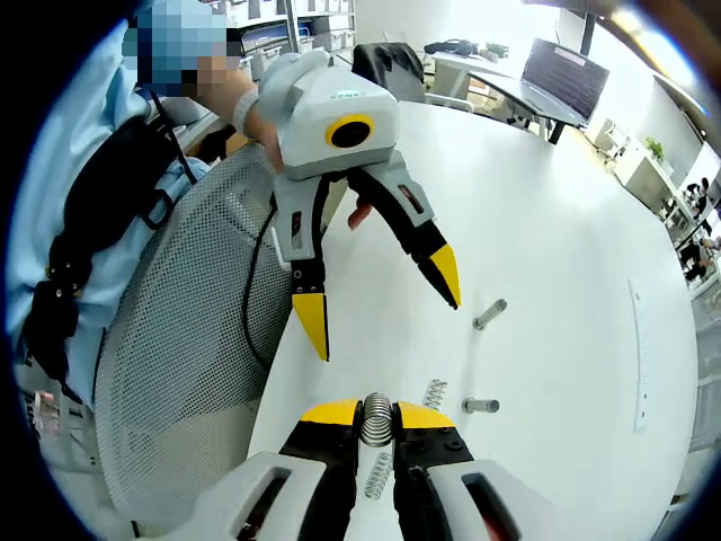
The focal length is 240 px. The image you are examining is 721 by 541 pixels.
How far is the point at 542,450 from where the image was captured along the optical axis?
174 mm

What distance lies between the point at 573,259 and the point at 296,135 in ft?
1.34

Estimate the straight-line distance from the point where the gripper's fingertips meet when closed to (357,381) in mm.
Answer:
105

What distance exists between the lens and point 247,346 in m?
0.25

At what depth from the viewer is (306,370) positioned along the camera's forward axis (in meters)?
0.23

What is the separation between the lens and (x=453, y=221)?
30.9cm

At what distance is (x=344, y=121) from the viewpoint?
101 mm

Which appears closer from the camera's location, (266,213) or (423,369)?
(423,369)

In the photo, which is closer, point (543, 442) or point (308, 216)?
point (308, 216)

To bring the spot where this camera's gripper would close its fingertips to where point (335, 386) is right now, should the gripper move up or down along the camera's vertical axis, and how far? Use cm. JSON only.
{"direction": "down", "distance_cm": 3.6}

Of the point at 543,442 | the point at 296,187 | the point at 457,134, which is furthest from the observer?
the point at 457,134

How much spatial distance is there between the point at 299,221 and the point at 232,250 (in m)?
0.14

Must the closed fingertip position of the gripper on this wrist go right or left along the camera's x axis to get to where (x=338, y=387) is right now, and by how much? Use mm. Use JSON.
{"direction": "left", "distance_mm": 36}

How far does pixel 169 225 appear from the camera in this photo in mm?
163

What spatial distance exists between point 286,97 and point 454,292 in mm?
174

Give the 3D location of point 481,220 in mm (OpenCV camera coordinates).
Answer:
(160, -98, 310)

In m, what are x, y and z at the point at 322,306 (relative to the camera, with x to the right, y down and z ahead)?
(-0.030, 0.011, 0.149)

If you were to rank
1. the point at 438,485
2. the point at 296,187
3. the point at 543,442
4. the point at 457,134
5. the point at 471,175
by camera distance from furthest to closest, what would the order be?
the point at 457,134, the point at 471,175, the point at 543,442, the point at 296,187, the point at 438,485

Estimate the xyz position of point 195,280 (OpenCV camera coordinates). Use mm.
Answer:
(-180, -8, 198)

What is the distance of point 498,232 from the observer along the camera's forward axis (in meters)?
0.30

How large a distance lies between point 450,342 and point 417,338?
0.04 m

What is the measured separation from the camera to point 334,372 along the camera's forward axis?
0.23 metres

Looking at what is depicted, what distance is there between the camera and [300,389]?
0.22 metres

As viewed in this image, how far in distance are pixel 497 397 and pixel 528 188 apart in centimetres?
36.9

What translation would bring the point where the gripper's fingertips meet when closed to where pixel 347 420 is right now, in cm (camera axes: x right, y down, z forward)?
(-1.3, -1.1, -4.4)

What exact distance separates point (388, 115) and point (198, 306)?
0.24 metres
